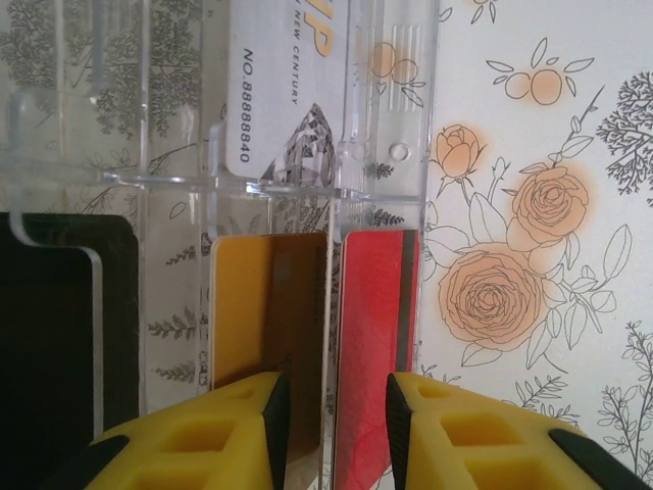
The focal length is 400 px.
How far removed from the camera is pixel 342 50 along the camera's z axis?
11.8cm

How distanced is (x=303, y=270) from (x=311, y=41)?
6.1 centimetres

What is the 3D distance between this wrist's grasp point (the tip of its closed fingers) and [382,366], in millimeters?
34

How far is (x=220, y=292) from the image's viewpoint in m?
0.084

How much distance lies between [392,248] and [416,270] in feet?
0.068

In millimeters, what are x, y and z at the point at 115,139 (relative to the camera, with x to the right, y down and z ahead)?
(-88, -44, 163)

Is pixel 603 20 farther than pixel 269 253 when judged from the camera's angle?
Yes

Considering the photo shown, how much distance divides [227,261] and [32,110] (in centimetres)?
14.4

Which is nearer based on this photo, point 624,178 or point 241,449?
point 241,449

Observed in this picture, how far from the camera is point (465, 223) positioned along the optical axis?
0.151 m

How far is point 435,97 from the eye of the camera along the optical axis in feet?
0.488

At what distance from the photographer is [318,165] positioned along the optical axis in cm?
11.3

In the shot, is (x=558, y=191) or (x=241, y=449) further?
(x=558, y=191)

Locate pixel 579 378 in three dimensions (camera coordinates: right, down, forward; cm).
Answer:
(9.6, 5.1, 15.1)

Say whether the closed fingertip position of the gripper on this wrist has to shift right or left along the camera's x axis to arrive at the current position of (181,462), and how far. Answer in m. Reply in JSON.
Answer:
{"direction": "left", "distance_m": 0.024}

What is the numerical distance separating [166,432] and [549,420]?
0.213 ft

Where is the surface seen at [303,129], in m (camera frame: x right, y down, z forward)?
(-0.007, -0.031, 0.105)

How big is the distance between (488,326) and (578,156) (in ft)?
0.234

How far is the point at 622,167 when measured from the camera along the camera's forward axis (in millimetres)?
144

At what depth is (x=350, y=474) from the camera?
113 mm

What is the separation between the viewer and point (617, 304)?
14.8 cm

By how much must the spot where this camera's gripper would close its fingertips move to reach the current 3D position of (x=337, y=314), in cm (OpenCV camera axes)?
(0.0, -1.6, 1.1)

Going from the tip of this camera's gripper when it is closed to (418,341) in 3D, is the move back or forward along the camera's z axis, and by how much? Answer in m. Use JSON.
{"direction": "forward", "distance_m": 0.063}

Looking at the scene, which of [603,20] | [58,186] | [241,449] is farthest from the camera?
[58,186]

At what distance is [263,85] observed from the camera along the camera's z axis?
0.093 metres

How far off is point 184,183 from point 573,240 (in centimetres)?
15.3

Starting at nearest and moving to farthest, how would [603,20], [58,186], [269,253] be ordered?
[269,253] → [603,20] → [58,186]
